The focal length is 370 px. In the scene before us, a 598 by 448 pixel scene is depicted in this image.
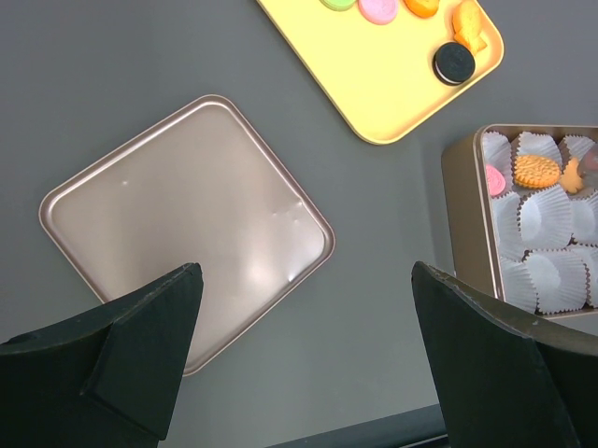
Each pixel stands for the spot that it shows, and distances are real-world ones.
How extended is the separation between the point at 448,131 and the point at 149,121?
302 mm

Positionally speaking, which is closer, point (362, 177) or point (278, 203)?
point (278, 203)

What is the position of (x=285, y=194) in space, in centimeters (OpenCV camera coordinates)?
(-1.7, -2.8, 34.0)

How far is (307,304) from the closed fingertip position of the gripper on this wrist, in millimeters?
192

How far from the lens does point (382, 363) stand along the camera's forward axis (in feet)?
1.126

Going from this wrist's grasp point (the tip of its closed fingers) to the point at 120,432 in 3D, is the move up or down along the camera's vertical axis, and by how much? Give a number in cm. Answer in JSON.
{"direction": "down", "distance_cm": 3.1}

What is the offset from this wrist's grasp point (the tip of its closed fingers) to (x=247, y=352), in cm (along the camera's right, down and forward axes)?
(-5.0, 9.2, 16.7)

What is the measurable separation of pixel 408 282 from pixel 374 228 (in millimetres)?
64

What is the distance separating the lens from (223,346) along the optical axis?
31.1 centimetres

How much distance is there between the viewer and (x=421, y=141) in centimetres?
38.3

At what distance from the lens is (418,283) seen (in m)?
0.141

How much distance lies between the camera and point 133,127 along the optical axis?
319 millimetres

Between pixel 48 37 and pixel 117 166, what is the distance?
0.421ft

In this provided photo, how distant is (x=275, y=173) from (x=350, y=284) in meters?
0.126

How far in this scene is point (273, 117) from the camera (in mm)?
350

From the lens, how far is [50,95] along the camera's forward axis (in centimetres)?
30.7

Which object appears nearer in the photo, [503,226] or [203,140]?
[203,140]

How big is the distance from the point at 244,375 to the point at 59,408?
10.43 inches

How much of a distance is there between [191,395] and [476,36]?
463 mm

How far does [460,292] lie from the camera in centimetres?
10.6

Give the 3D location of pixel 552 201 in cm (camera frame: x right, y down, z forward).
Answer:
(25.7, -2.4, 37.3)

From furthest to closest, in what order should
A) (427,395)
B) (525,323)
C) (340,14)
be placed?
(340,14)
(427,395)
(525,323)

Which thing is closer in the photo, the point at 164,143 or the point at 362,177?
the point at 164,143

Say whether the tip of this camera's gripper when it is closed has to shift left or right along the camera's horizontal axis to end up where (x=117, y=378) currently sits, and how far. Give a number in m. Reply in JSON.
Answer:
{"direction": "left", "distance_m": 0.045}

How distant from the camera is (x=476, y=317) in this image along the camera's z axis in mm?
90

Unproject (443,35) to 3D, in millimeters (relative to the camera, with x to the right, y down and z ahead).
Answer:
(157, -213, 406)

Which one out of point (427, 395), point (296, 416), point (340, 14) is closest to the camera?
point (296, 416)
